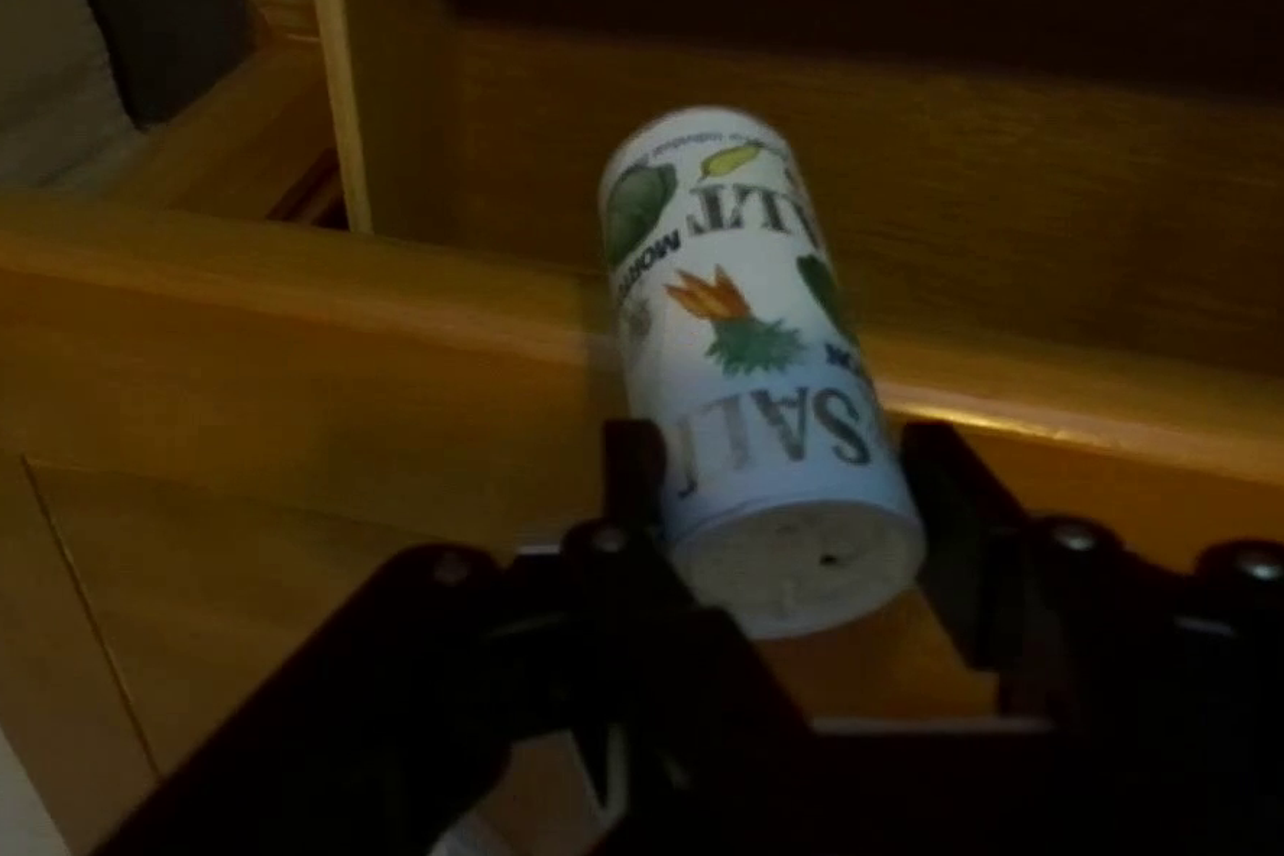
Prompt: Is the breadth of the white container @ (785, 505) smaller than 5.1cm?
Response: yes

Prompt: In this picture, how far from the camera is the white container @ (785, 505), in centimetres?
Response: around 14.8cm

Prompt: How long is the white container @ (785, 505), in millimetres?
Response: around 97mm

